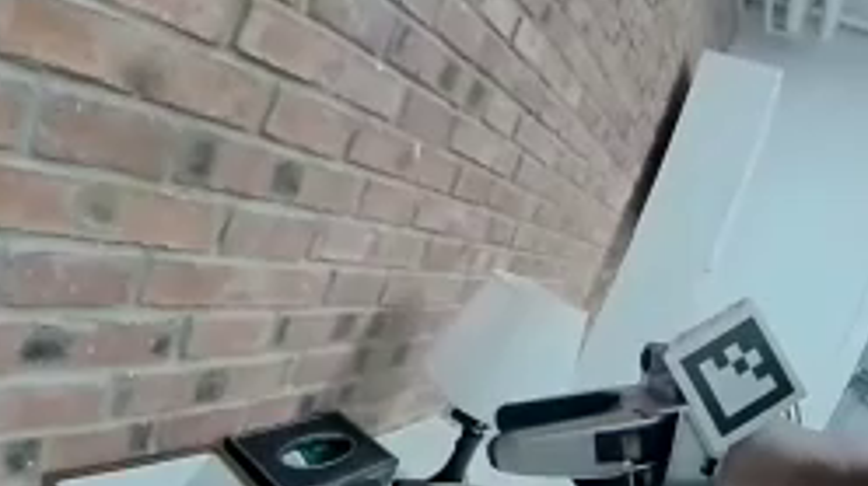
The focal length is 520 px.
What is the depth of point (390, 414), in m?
0.90
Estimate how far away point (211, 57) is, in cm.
40.7
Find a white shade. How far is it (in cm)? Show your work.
Pixel: (512, 340)
Edge pixels: (462, 412), (559, 296)
Apparent size = √((559 - 462)² + (412 - 296)²) = 151 px
Physical size ≈ 20.2 cm
Depth = focal length × physical size / apparent size = 520 × 20.2 / 151 = 69.6 cm
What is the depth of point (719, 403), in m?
0.26
